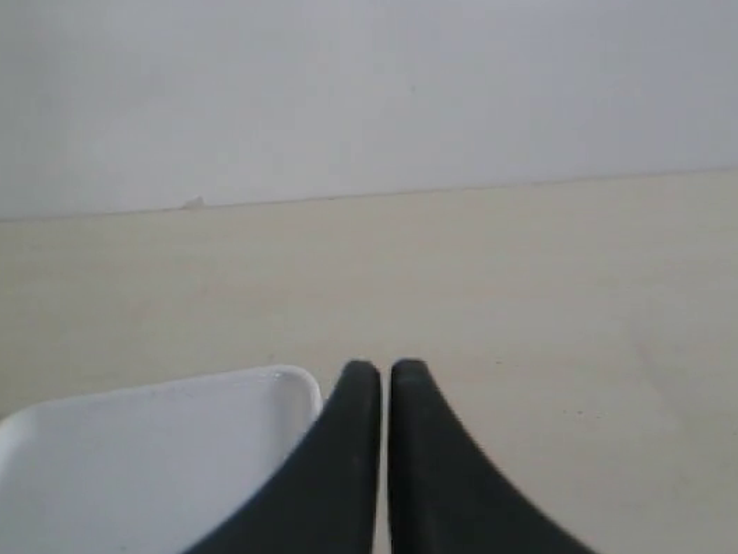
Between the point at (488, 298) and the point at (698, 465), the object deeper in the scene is the point at (488, 298).
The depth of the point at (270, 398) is 426 mm.
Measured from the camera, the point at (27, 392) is 456 mm away.
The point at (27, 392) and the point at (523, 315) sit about 326 mm from each other.
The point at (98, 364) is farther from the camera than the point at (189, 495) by 99 mm.
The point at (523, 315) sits 473 mm from the camera.
